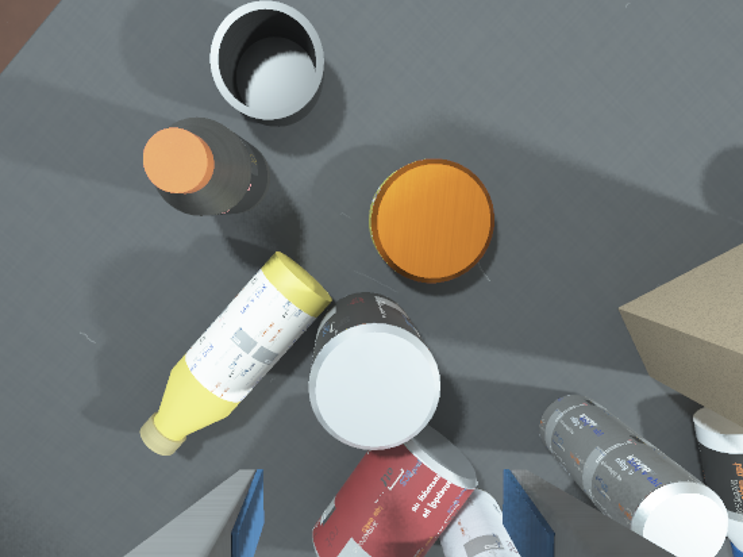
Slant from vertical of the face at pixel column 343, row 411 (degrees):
90
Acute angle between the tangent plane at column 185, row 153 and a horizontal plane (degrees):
0
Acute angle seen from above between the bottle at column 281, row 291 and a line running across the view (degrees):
48
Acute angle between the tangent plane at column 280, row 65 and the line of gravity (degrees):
90
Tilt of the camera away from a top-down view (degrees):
9
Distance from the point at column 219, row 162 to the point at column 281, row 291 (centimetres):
10
